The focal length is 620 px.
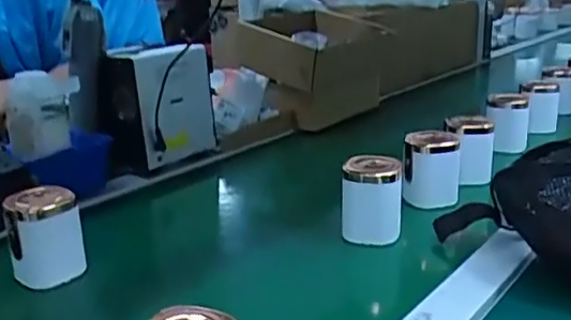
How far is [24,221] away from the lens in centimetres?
51.3

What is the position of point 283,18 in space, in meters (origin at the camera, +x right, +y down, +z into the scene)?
(-0.004, -0.279, 1.219)

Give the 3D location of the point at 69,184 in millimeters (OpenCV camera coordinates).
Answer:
(-262, 30, 749)

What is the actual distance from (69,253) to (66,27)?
1.005 feet

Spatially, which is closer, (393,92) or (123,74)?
(123,74)

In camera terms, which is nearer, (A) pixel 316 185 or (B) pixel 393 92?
(A) pixel 316 185

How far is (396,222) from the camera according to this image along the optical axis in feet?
1.906

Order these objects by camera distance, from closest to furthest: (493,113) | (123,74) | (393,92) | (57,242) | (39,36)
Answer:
(57,242), (123,74), (493,113), (39,36), (393,92)

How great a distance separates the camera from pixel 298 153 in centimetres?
92.4

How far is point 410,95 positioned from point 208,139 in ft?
2.003

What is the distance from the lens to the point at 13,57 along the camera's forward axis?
1.076m

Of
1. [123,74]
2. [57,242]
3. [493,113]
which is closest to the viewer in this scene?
[57,242]

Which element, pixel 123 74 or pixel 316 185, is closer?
pixel 123 74

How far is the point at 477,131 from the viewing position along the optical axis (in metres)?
0.706

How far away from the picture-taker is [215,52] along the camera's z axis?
1.342 m

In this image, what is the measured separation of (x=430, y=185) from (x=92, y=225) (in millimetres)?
410

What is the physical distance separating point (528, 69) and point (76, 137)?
1.458 m

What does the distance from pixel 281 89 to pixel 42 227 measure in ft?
1.816

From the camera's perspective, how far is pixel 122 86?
744mm

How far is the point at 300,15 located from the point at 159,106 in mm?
506

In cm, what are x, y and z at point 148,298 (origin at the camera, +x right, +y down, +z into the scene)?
(-17.2, 17.3, 77.4)

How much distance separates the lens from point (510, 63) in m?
1.770

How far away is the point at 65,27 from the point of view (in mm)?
720
